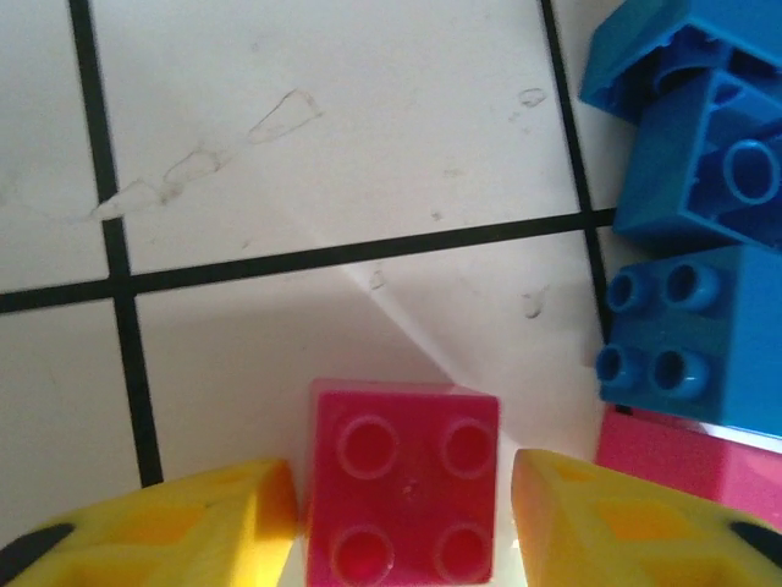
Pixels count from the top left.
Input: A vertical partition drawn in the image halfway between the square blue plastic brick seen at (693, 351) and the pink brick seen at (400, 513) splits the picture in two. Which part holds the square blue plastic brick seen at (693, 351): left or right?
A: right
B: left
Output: A
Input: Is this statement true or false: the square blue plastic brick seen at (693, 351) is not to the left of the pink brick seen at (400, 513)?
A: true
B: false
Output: A
